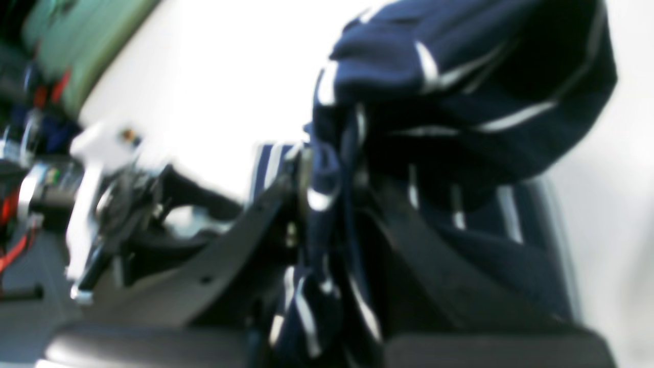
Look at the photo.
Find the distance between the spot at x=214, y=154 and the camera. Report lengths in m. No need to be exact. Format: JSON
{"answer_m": 0.33}
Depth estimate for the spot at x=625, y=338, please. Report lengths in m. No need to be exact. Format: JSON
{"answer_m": 0.17}
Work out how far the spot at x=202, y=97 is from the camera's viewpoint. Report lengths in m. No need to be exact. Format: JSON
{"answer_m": 0.37}
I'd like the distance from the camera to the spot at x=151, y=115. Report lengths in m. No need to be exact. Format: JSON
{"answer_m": 0.40}
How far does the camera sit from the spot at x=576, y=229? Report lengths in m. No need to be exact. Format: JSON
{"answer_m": 0.19}
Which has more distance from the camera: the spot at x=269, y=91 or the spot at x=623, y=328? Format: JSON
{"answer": "spot at x=269, y=91"}
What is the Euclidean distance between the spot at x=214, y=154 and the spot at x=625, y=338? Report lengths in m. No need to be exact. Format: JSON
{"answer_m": 0.38}
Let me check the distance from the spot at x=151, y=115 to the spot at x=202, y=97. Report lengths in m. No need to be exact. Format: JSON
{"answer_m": 0.09}
